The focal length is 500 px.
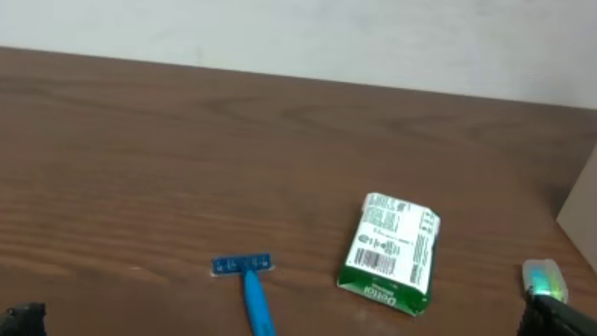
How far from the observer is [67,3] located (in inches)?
21.95

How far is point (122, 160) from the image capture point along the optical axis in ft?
1.389

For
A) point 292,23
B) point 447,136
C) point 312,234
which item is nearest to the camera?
point 312,234

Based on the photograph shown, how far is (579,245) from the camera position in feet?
1.331

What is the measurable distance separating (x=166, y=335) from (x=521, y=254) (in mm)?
274

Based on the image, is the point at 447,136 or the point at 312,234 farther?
the point at 447,136

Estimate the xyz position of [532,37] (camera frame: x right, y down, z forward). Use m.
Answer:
(0.286, -0.161, 0.611)

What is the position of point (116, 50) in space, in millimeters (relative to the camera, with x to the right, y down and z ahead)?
(-225, -144, 593)

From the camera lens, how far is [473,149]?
528 mm

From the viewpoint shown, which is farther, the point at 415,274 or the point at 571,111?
the point at 571,111

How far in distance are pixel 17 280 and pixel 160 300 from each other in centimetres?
9.0

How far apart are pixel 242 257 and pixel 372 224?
0.094 metres

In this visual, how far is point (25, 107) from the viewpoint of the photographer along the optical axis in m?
0.473

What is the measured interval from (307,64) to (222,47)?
0.353ft

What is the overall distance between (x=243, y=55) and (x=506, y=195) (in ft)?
1.109

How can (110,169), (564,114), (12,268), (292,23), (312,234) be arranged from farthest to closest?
(564,114) > (292,23) > (110,169) > (312,234) > (12,268)

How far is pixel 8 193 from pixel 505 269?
379 mm

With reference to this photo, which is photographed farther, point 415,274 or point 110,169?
point 110,169

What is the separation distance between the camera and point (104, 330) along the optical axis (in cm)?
28.2

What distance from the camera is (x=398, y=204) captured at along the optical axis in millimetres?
375

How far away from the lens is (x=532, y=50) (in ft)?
2.040

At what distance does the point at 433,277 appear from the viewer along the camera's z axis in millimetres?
358

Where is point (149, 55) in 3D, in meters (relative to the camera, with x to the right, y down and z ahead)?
(-0.185, -0.139, 0.599)
